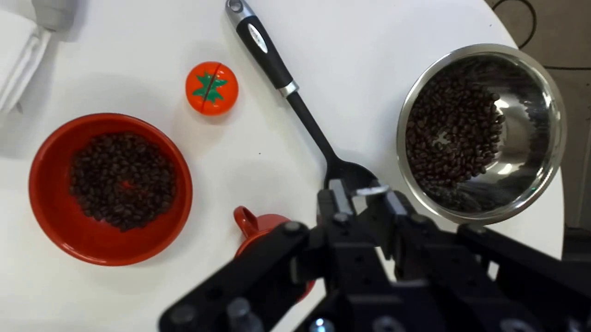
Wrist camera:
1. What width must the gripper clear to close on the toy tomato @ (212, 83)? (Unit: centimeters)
5.6 centimeters
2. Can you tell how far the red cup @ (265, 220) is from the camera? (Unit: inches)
16.3 inches
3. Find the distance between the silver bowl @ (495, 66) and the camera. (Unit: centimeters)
38.8 centimeters
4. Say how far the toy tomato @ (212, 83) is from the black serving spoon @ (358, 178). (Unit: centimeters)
20.1 centimeters
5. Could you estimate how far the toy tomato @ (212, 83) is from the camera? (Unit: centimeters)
36.4 centimeters
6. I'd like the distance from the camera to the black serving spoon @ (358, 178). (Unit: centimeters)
41.3 centimeters
